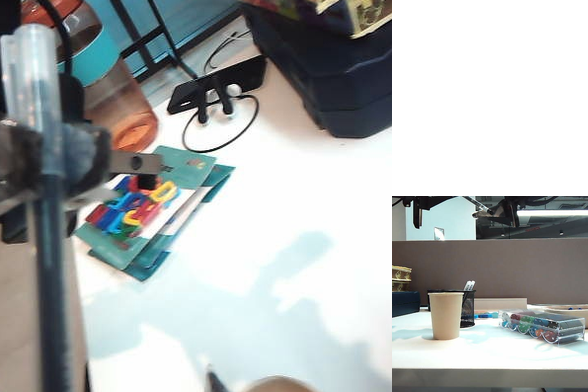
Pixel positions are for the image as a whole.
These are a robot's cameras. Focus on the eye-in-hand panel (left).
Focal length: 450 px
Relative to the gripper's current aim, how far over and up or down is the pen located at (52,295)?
Left 0.9 centimeters, up 1.6 centimeters.
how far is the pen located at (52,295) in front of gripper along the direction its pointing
Approx. 0.8 centimeters.
